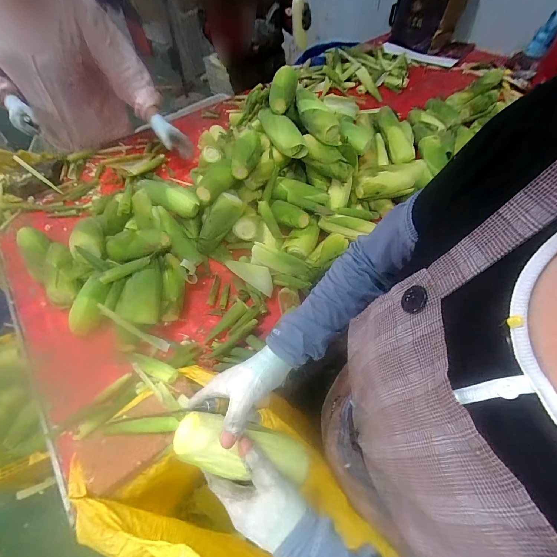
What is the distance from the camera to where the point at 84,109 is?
1027 millimetres

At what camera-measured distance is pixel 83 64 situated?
0.928 meters

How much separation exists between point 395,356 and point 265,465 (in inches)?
7.56

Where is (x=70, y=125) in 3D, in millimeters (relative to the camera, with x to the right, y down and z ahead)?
(-776, -569, 1054)

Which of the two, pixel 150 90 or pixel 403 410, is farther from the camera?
pixel 150 90

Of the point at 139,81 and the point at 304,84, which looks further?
the point at 304,84

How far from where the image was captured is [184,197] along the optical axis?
2.496ft

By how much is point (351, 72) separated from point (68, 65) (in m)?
1.006

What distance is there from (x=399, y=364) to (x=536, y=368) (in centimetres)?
8.7

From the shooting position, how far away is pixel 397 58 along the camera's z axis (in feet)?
3.834

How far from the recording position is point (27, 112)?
90.2 cm

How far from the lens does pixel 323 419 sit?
1.674 feet

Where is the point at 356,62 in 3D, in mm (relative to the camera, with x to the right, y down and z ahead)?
(311, -863, 1154)

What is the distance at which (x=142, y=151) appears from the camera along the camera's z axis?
1119mm

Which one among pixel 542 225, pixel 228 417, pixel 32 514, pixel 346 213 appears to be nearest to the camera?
pixel 542 225

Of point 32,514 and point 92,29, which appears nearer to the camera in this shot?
point 92,29

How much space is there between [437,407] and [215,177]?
2.437ft

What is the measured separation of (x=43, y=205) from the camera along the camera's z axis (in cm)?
97.4

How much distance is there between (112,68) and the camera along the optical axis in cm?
94.0

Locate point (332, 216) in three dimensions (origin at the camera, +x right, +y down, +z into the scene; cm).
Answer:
(15.2, -17.4, 81.4)

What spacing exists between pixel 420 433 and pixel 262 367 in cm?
19.7

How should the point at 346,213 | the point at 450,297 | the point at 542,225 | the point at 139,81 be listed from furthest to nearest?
1. the point at 139,81
2. the point at 346,213
3. the point at 450,297
4. the point at 542,225

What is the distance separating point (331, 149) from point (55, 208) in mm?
935
